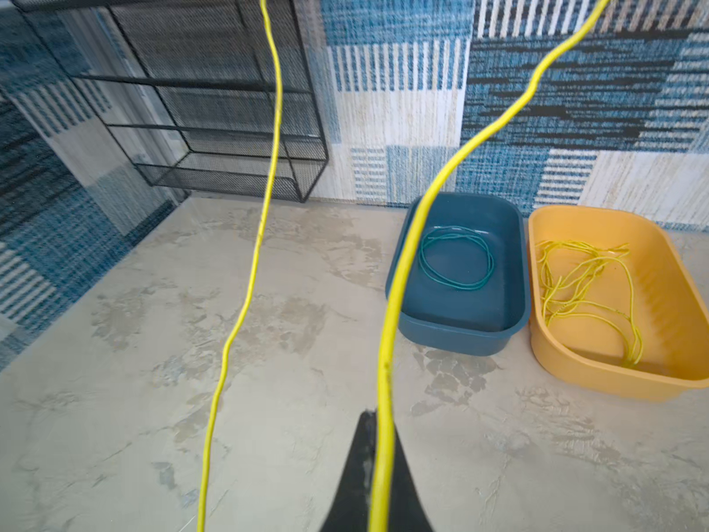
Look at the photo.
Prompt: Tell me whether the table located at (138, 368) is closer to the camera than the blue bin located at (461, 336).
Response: No

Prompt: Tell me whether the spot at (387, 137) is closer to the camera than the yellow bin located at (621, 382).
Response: No

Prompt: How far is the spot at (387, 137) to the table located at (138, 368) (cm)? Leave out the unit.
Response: 49.8

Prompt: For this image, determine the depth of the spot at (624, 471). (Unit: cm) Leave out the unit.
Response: 26.3

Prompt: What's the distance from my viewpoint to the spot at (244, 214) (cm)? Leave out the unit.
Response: 63.4

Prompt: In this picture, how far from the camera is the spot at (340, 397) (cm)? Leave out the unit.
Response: 35.1

